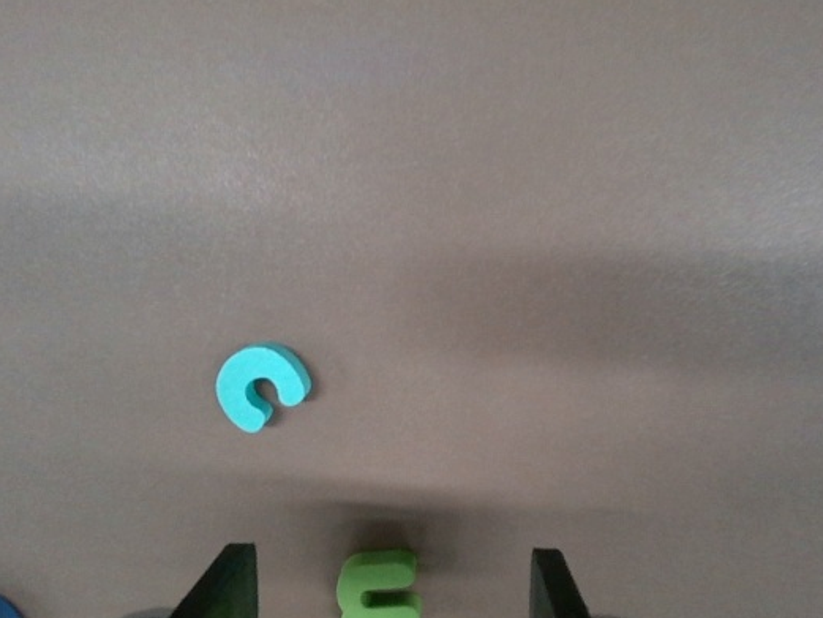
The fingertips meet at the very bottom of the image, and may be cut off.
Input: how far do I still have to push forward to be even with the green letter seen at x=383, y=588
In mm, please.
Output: around 28 mm
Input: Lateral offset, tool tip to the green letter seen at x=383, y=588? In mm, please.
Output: left: 5 mm
